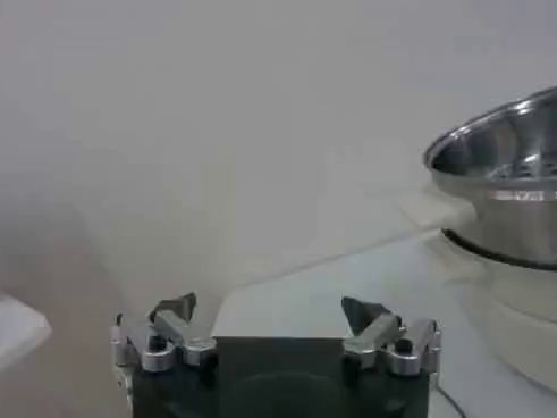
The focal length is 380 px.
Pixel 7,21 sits 67.3 centimeters from the camera.
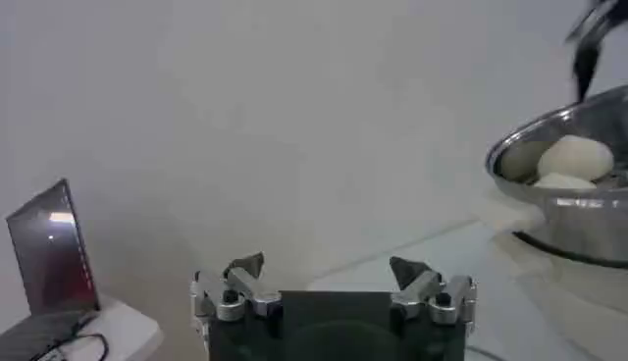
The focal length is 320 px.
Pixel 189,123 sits 73.2 centimeters from the camera.
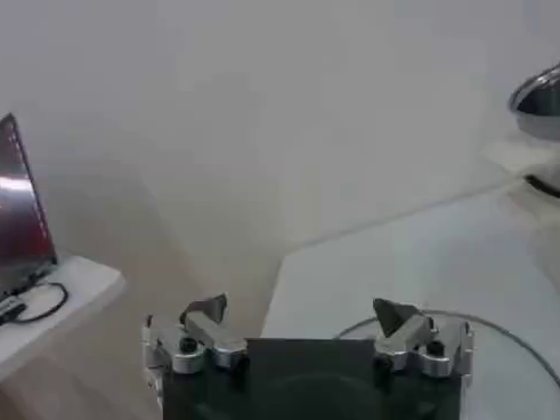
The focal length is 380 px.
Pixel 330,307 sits 58.6 centimeters from the camera.
